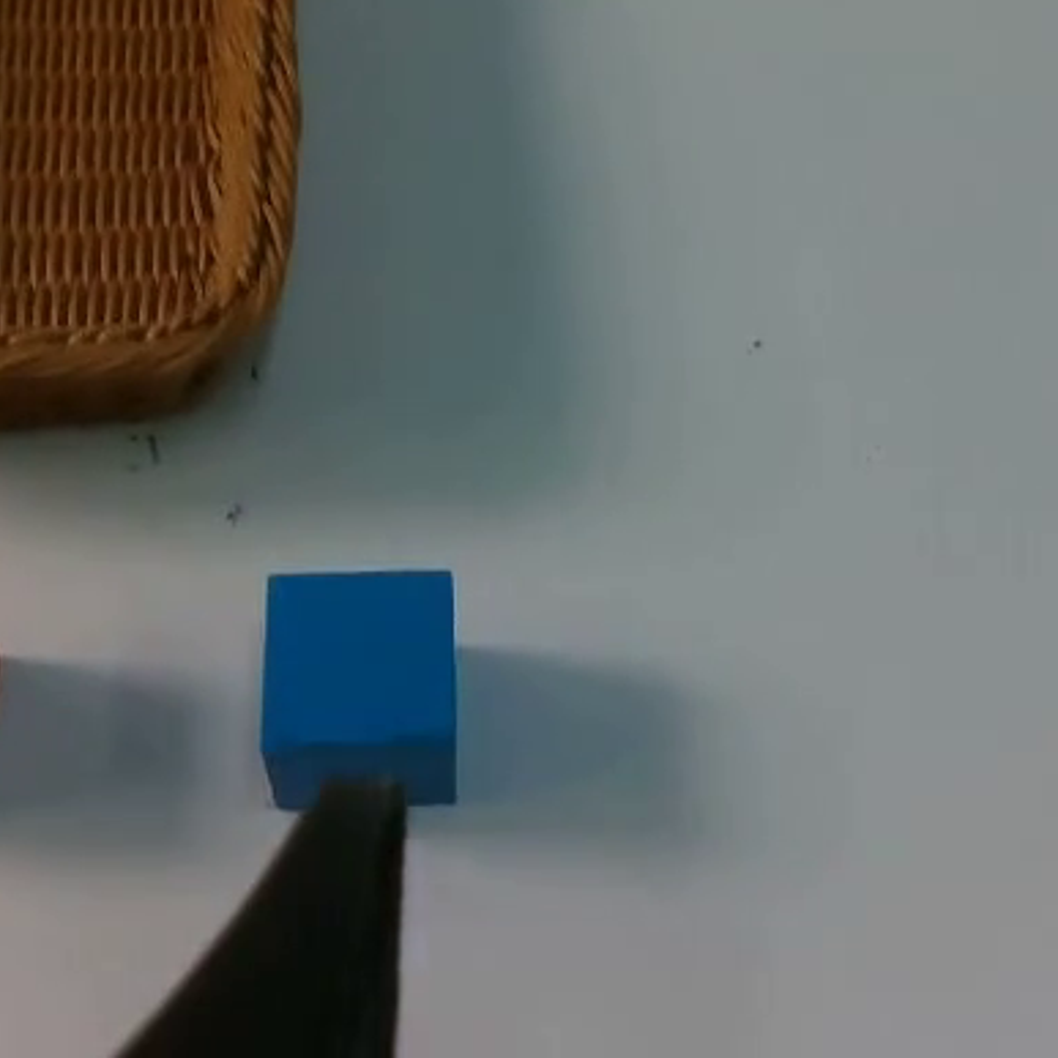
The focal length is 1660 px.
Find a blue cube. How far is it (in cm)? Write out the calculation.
Pixel: (359, 646)
Opposite edges: (263, 690), (455, 690)
Size in the image = 455 - 263 = 192 px
Real size ≈ 4.9 cm
Distance = focal length * real size / size in the image = 1660 * 4.9 / 192 = 42.4 cm
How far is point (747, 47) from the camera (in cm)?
63.4
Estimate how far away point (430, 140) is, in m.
0.607
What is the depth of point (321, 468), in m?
0.528
